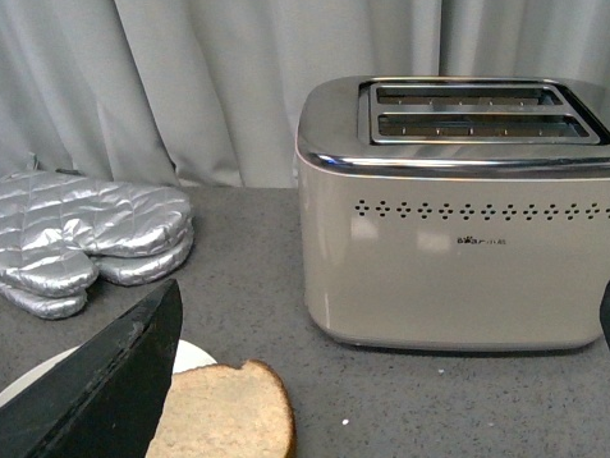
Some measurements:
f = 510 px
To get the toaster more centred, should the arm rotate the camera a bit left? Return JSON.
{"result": "no"}
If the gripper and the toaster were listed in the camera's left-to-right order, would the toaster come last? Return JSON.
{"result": "yes"}
